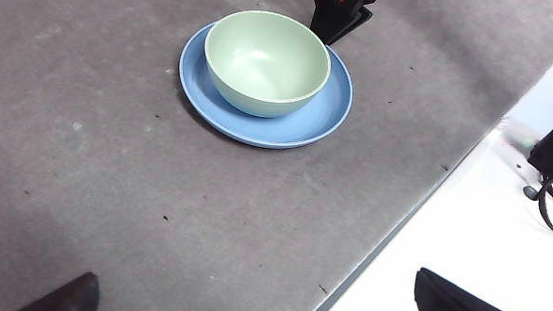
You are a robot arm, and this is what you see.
The blue plate at pixel (304,126): still ahead of the fingertips after they advance 0.5 m in the direction they face?
Answer: No.
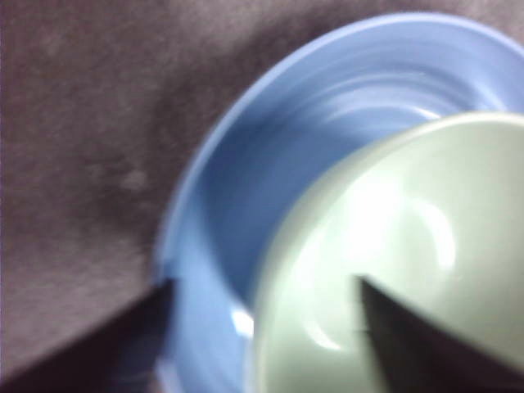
The blue plate at pixel (382,75): still ahead of the fingertips after they advance 0.03 m in the direction they face?
Answer: Yes.
